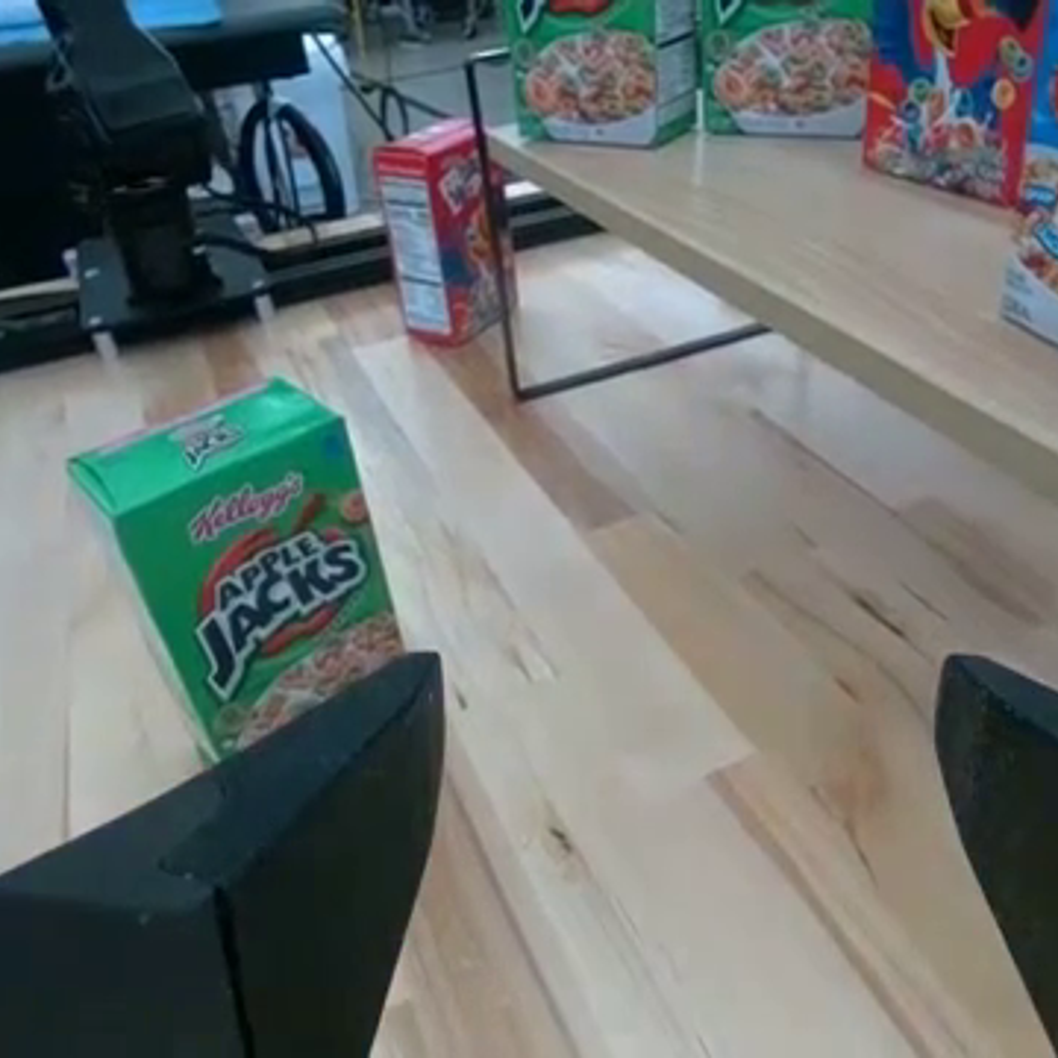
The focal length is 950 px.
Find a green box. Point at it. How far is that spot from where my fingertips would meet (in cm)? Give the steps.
Where the fingertips would meet: at (701, 698), depth ≈ 10.9 cm
Green box: at (260, 574), depth ≈ 29.0 cm
Ahead = object depth − fingertip depth = 29.0 − 10.9 = 18.1 cm
Right of the fingertips ≈ -11.7 cm
Down from the fingertips ≈ -0.7 cm
Distance = √(ahead² + right² + down²) = √(18.1² + (-11.7)² + (-0.7)²) = 21.6 cm
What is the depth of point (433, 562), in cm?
42.9
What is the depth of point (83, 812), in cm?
32.6
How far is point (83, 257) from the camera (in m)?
0.737
